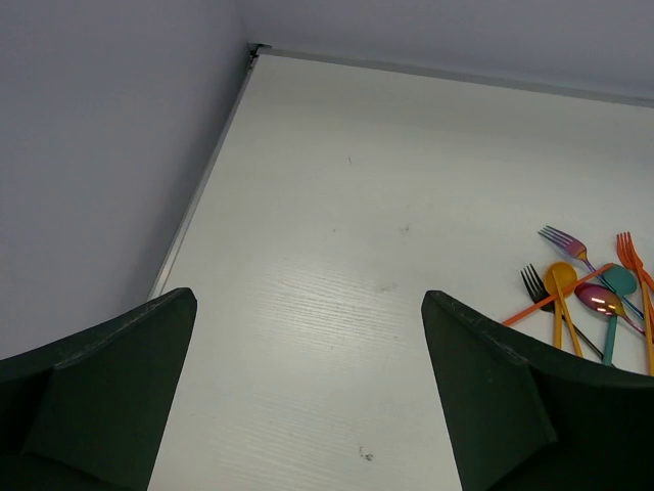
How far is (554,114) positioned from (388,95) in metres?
0.249

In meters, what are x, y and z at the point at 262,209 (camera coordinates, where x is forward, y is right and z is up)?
(0.545, -0.082, 0.059)

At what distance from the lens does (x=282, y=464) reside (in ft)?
1.351

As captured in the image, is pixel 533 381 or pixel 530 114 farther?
pixel 530 114

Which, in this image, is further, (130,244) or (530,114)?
(530,114)

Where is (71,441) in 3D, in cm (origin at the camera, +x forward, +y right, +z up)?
(7.8, -4.9, -3.7)

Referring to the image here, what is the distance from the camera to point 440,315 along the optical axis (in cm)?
13.0

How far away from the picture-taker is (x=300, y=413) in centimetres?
43.2

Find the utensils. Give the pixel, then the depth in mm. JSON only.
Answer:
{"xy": [588, 297], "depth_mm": 464}

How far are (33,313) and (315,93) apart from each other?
483mm

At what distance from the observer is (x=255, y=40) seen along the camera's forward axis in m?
0.693

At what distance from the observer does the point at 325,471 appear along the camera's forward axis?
407 millimetres

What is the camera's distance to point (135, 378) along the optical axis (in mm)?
103

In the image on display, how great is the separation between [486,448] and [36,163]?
0.400m

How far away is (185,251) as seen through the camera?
0.524 m

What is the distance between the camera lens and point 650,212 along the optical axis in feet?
1.688

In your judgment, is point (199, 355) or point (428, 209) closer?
point (199, 355)

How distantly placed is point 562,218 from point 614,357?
179mm
